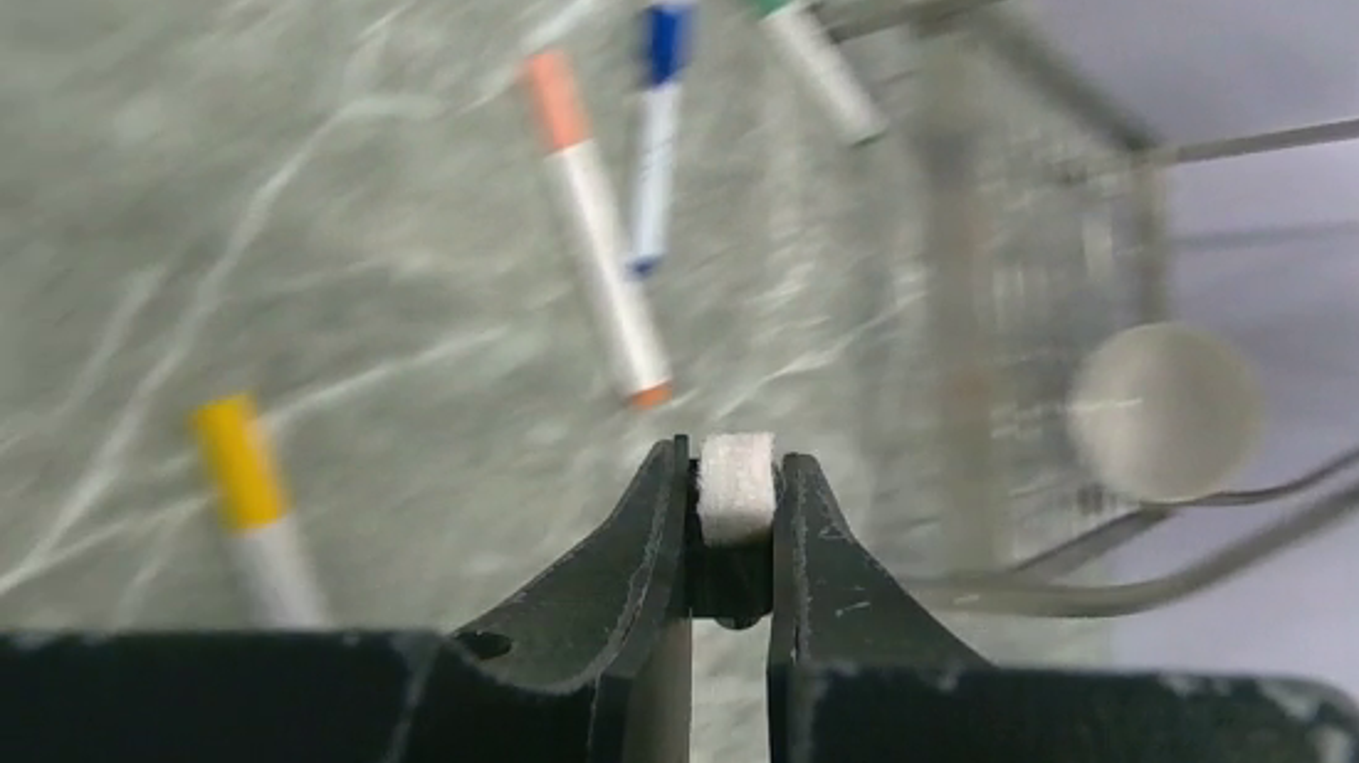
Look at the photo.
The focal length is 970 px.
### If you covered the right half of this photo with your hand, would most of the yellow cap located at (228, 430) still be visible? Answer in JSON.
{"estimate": "yes"}

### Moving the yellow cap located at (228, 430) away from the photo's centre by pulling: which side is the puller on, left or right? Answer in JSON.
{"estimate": "left"}

